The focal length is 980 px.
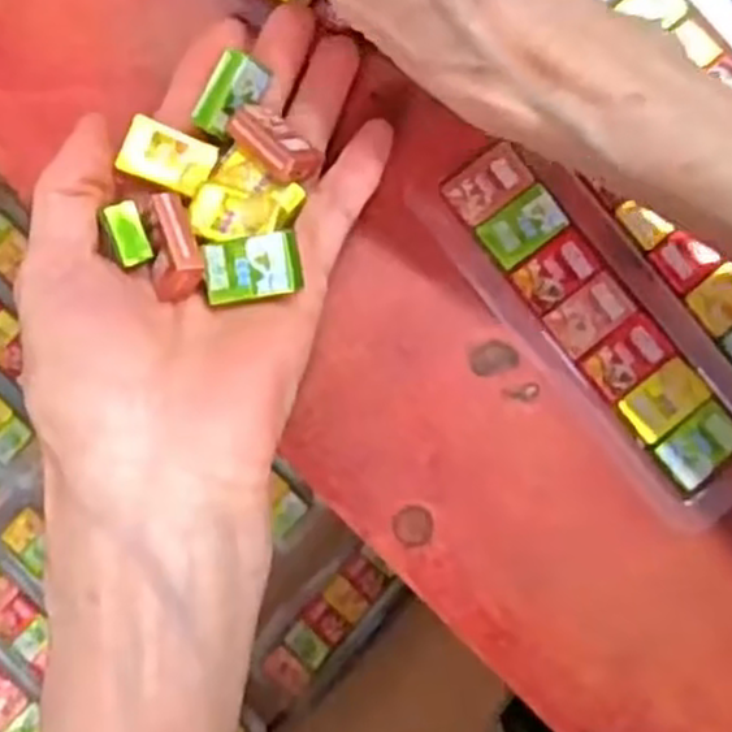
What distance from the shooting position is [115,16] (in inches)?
12.00

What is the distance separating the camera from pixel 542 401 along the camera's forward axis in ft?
1.006

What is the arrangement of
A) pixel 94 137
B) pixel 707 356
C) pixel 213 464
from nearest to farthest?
1. pixel 213 464
2. pixel 94 137
3. pixel 707 356

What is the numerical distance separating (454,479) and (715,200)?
12.3 centimetres

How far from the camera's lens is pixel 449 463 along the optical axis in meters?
0.306

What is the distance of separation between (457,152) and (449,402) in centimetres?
7.8

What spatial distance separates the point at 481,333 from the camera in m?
0.307

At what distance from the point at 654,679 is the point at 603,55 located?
18.7 cm

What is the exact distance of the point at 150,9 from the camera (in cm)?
30.5

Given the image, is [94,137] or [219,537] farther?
[94,137]

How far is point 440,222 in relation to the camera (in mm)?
301

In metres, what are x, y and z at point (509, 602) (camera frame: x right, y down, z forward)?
(0.043, 0.069, 0.304)

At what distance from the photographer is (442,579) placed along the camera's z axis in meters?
0.304

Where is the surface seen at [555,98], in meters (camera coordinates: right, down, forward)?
(0.046, -0.064, 0.227)

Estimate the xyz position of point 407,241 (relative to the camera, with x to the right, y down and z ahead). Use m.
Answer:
(0.013, -0.039, 0.303)

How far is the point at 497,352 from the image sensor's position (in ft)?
1.007

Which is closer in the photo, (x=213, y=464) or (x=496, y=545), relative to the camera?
(x=213, y=464)

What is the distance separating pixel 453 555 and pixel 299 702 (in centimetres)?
34.5

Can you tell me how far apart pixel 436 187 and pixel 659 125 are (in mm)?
88

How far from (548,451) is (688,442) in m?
0.042

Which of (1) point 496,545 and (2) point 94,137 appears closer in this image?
(2) point 94,137

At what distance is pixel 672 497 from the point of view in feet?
0.993

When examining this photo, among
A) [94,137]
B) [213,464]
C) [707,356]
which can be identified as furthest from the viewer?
[707,356]
